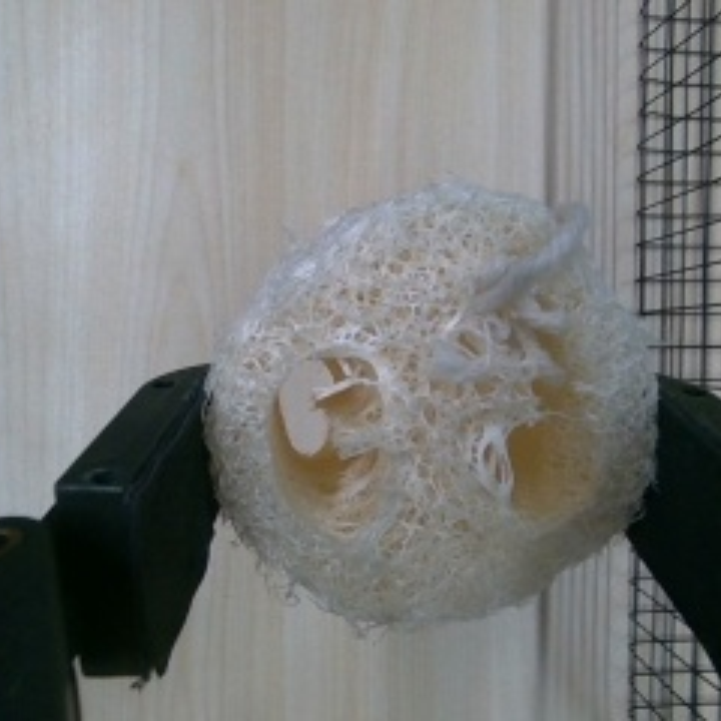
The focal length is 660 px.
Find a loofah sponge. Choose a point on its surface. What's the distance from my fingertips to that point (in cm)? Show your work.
Where the fingertips would meet: at (405, 398), depth ≈ 11.2 cm
Loofah sponge: at (431, 413), depth ≈ 8.0 cm
Ahead = object depth - fingertip depth = 8.0 - 11.2 = -3.2 cm
Right of the fingertips ≈ 0.1 cm
Down from the fingertips ≈ 0.0 cm
Total distance = sqrt(ahead^2 + right^2 + down^2) = sqrt((-3.2)^2 + 0.1^2 + 0.0^2) = 3.2 cm
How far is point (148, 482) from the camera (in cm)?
7.0
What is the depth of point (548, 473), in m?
0.09
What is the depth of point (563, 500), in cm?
8.5
